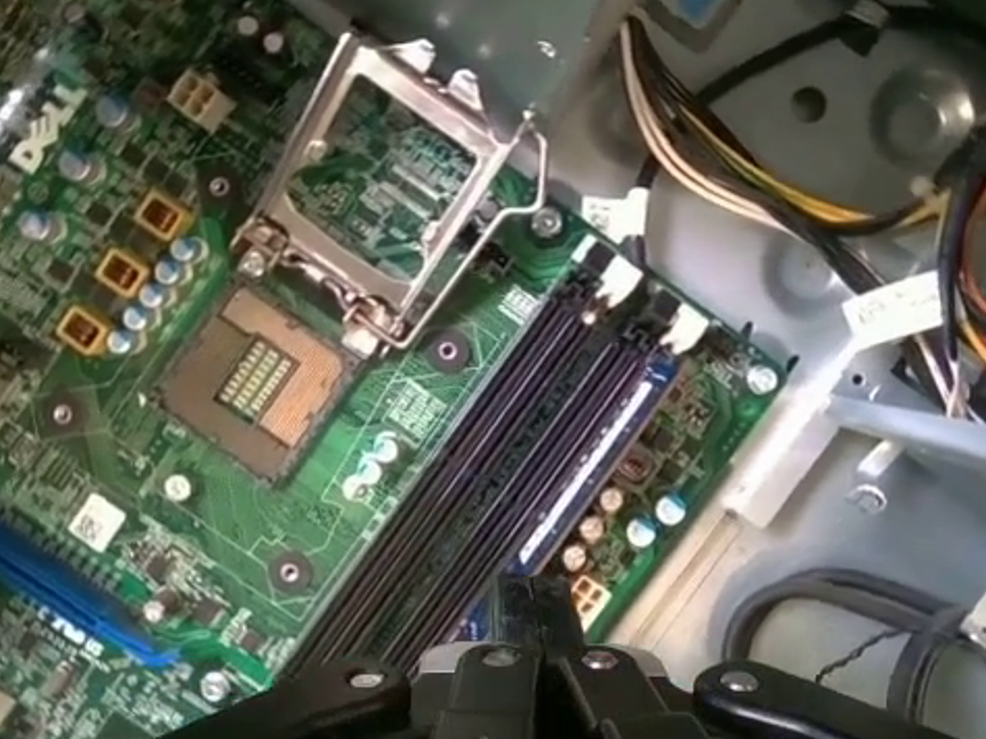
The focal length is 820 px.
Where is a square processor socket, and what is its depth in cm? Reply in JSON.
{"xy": [256, 380], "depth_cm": 22.2}
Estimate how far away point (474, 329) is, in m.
0.222
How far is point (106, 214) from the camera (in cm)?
21.7
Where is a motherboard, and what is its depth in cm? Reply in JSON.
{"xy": [183, 416], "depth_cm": 22.0}
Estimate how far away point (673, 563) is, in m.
0.238
